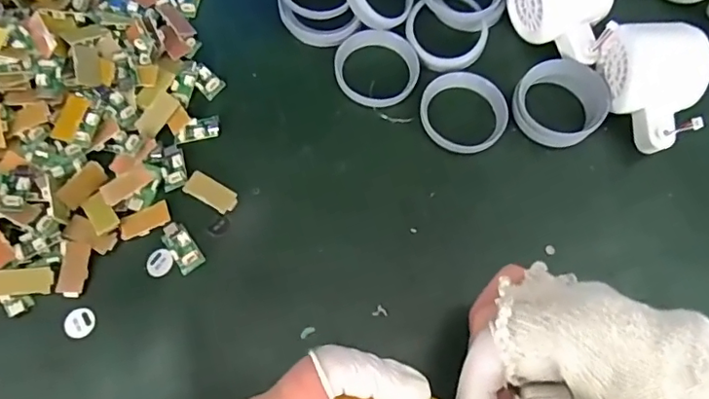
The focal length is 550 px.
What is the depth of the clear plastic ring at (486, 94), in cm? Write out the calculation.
Edges: (419, 112), (508, 112)
Real size ≈ 6.2 cm
Size in the image = 508 − 419 = 89 px
Depth = focal length × real size ÷ size in the image = 550 × 6.2 ÷ 89 = 38.3 cm
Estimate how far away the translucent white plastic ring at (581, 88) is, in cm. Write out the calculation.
Edges: (511, 103), (610, 103)
Real size ≈ 6.7 cm
Size in the image = 610 − 511 = 99 px
Depth = focal length × real size ÷ size in the image = 550 × 6.7 ÷ 99 = 37.2 cm
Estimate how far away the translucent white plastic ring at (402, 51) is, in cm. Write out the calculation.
Edges: (334, 68), (420, 68)
Real size ≈ 6.1 cm
Size in the image = 420 − 334 = 86 px
Depth = focal length × real size ÷ size in the image = 550 × 6.1 ÷ 86 = 39.0 cm
